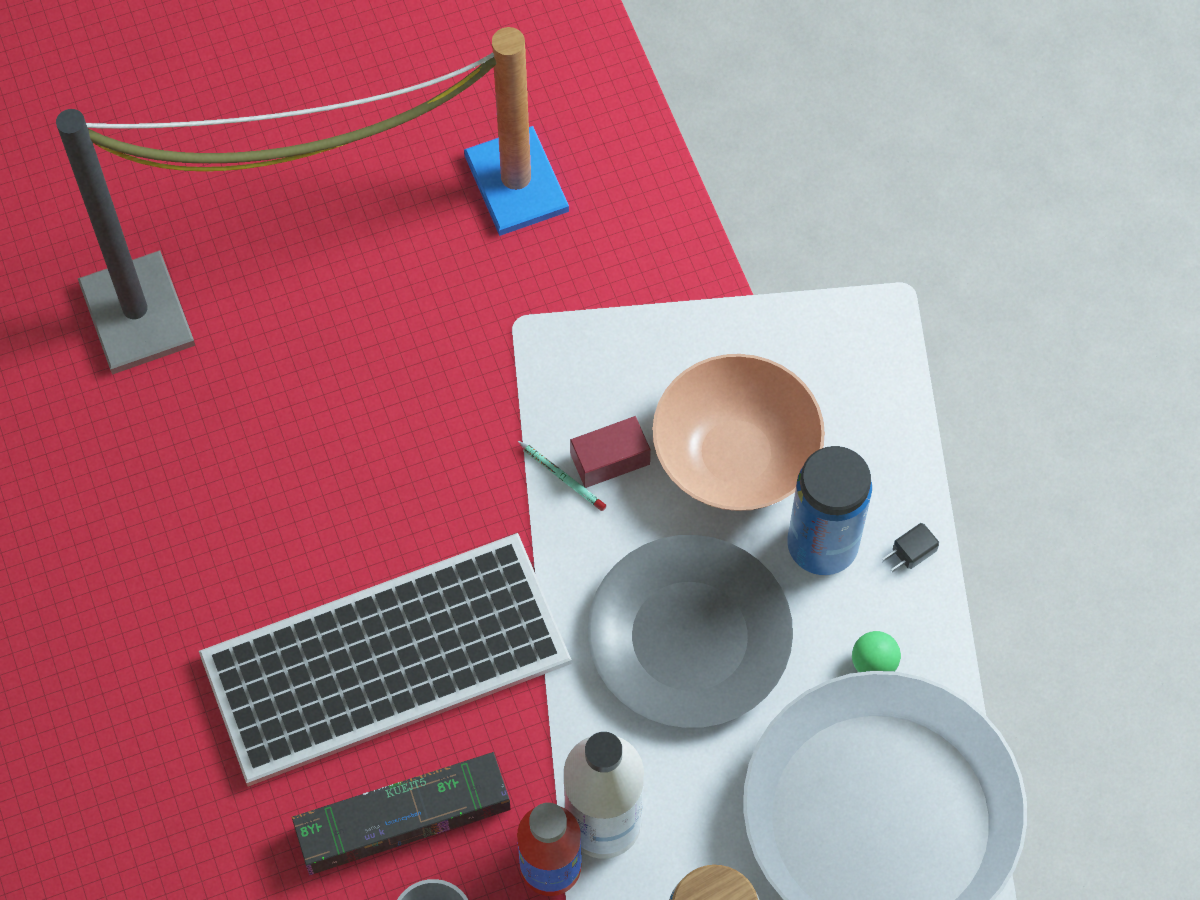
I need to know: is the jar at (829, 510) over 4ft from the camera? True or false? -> true
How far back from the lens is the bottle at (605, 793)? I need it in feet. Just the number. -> 7.0
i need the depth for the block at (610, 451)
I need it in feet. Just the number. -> 7.9
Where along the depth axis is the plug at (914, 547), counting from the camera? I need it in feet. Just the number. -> 7.8
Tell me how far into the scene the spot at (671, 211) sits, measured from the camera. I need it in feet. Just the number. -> 8.4
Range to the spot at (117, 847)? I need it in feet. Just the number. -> 7.5
